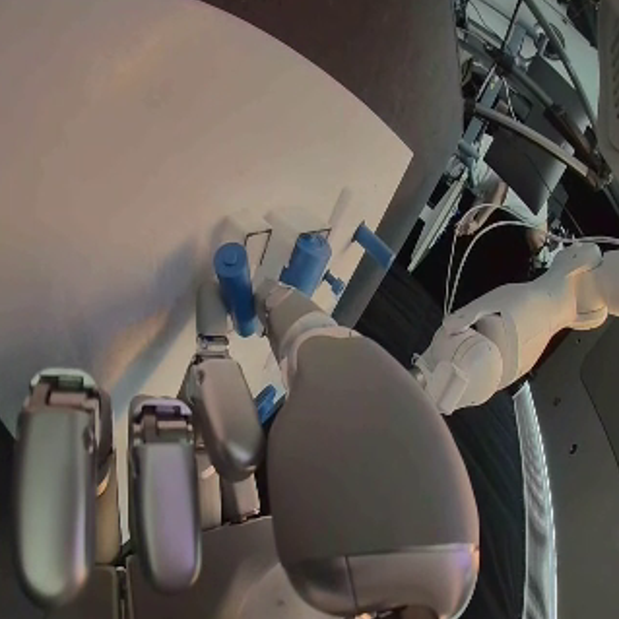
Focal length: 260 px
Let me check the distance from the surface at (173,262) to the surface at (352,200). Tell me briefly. approx 159 mm
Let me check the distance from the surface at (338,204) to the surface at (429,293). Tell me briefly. approx 2428 mm
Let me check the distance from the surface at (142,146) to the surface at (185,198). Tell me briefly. approx 26 mm
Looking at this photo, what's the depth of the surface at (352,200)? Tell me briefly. Estimated at 217 mm.
